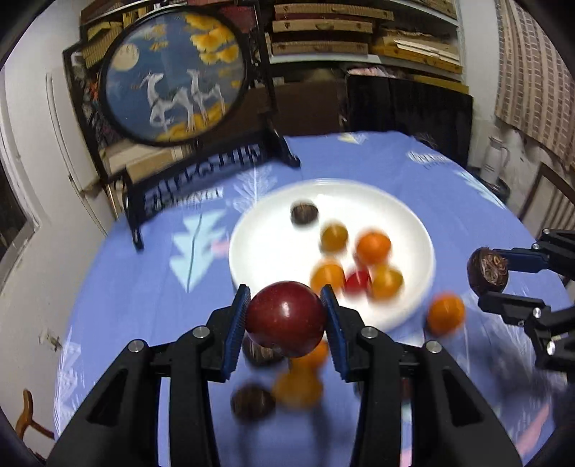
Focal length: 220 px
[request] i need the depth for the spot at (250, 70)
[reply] 357mm
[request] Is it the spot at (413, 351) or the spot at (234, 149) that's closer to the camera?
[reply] the spot at (413, 351)
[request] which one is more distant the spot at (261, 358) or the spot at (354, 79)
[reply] the spot at (354, 79)
